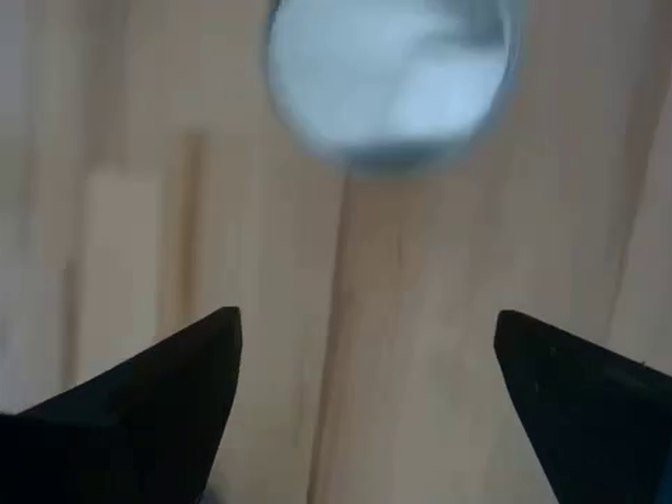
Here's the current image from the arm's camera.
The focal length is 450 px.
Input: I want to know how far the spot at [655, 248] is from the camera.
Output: Seen from the camera, the spot at [655, 248] lies at a depth of 22.1 cm.
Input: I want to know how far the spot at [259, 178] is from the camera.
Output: Seen from the camera, the spot at [259, 178] lies at a depth of 23.1 cm.
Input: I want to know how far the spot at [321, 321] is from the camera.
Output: Seen from the camera, the spot at [321, 321] lies at a depth of 24.2 cm.
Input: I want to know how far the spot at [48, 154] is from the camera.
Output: Seen from the camera, the spot at [48, 154] lies at a depth of 24.0 cm.
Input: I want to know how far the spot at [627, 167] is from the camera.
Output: Seen from the camera, the spot at [627, 167] lies at a depth of 21.5 cm.
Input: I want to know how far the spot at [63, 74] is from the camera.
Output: Seen from the camera, the spot at [63, 74] lies at a depth of 23.2 cm.
